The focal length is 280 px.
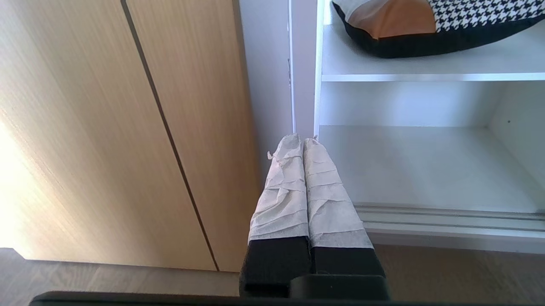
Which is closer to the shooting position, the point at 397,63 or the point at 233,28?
the point at 233,28

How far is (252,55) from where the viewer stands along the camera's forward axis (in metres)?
0.55

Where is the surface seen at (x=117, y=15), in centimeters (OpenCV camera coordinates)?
(-22.9, -21.1, 40.7)

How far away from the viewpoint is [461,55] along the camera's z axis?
0.72 m

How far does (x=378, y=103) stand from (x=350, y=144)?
0.720 ft

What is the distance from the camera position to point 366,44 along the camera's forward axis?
2.390 feet

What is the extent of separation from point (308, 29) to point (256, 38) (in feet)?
0.33

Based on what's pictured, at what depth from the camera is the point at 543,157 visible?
0.88 meters

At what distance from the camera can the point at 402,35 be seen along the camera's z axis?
67.8cm

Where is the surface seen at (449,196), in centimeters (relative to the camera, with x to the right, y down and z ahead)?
(59.8, 13.5, 92.5)

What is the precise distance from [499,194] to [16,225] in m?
1.51

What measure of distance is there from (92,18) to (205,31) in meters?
0.17

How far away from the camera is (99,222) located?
2.438 ft

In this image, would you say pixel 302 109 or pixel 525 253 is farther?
pixel 525 253

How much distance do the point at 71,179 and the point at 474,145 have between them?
136.7cm

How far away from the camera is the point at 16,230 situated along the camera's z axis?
82.0cm

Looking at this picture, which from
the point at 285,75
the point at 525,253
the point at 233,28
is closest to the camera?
the point at 233,28

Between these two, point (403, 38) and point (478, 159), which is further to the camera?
point (478, 159)

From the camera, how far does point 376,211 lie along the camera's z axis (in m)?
0.91

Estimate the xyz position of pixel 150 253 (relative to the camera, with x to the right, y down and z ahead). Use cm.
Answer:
(-36.3, 29.0, 82.5)

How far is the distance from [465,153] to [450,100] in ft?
0.76

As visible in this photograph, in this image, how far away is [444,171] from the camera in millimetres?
1011

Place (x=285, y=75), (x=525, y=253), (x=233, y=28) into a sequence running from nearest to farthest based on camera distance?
(x=233, y=28), (x=285, y=75), (x=525, y=253)
